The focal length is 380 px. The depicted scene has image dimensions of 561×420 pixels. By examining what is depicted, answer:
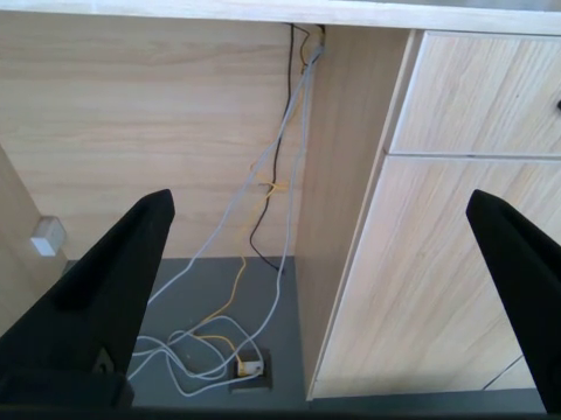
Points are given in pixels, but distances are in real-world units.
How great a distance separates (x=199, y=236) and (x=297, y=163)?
0.407m

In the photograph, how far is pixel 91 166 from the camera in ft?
3.401

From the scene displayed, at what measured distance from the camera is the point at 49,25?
793mm

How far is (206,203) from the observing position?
1131 mm

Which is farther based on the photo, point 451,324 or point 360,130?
point 451,324

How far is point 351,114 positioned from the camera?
52.7 cm

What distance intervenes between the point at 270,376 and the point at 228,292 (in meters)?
0.283

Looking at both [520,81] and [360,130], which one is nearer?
[520,81]

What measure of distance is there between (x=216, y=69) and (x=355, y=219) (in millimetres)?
532

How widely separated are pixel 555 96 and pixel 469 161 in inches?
3.57

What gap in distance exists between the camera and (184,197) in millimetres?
1119

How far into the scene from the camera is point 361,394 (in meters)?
0.894

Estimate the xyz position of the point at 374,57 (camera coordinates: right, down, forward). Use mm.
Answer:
(100, -161, 420)

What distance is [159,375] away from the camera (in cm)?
106.6

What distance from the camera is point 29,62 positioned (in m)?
0.844

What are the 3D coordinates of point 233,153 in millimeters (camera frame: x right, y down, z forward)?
(-118, -139, 1008)

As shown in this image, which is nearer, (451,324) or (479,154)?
(479,154)

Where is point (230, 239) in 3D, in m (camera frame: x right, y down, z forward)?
(-0.153, 0.098, 1.242)

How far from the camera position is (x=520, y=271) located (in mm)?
96

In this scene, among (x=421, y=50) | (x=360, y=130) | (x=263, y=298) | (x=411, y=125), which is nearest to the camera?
(x=421, y=50)

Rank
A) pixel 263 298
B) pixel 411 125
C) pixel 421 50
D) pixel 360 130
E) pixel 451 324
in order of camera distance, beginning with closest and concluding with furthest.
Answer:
pixel 421 50, pixel 411 125, pixel 360 130, pixel 451 324, pixel 263 298

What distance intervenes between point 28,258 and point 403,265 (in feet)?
3.254

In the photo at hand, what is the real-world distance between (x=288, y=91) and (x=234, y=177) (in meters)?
0.289
